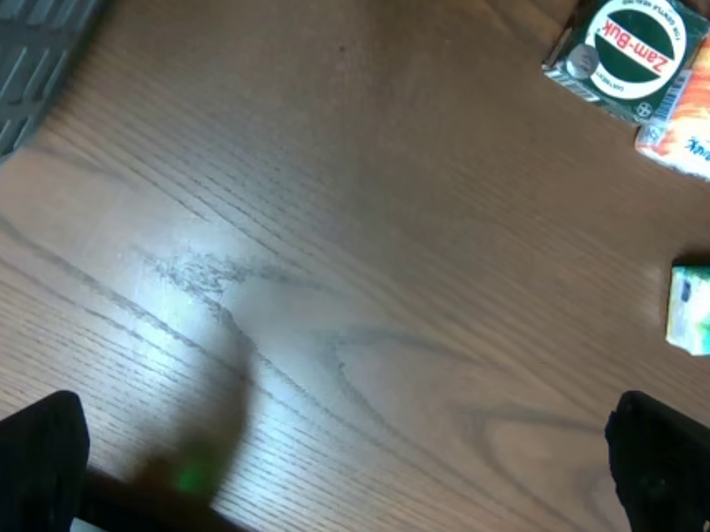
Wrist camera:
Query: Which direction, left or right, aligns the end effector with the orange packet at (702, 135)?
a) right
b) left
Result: a)
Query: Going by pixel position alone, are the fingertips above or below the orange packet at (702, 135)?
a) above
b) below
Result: b)
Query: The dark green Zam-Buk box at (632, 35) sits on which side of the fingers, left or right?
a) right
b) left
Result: a)
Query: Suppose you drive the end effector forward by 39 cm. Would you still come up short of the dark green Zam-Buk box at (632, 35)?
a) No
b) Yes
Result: a)
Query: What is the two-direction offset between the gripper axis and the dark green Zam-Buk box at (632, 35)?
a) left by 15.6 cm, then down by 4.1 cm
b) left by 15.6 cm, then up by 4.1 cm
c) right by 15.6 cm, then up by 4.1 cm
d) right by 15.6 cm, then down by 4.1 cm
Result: c)
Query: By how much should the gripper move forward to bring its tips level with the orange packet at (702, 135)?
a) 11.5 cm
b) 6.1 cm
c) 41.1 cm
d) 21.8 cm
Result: d)
